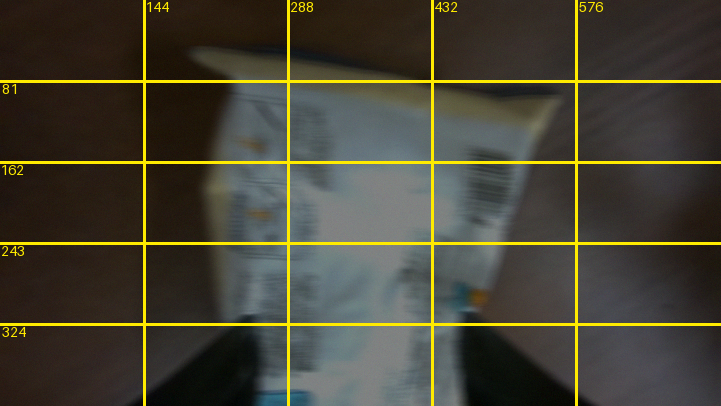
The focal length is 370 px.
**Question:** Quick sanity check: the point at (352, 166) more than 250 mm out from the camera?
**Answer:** No

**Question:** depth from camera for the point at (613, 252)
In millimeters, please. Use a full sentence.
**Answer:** The estimated depth of the point at (613, 252) from the camera is 207 mm.

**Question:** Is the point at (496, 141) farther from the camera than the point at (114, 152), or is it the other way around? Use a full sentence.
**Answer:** Comparing the point at (496, 141) with the point at (114, 152), the object at greater depth is the point at (114, 152).

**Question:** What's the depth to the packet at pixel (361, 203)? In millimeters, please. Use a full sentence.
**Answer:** Judging by eye, the packet at pixel (361, 203) is 127 mm from the camera.

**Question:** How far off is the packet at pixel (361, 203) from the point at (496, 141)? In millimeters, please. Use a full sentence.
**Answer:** Between the point at (496, 141) and the packet at pixel (361, 203), the distance is 53 mm.

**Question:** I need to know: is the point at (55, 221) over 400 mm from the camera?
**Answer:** No

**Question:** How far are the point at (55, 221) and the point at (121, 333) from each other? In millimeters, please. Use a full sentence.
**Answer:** The estimated distance from the point at (121, 333) to the point at (55, 221) is 60 mm.

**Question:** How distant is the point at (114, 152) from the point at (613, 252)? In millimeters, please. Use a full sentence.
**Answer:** The segment joining the point at (613, 252) and the point at (114, 152) has a length of 259 mm.

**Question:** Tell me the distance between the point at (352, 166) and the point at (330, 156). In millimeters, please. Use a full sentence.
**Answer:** The estimated distance from the point at (330, 156) to the point at (352, 166) is 8 mm.

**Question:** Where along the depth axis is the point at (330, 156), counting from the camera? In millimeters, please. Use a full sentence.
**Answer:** The distance from the camera to the point at (330, 156) is 120 mm.

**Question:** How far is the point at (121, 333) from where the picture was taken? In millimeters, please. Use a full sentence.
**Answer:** The distance from the camera to the point at (121, 333) is 175 mm.

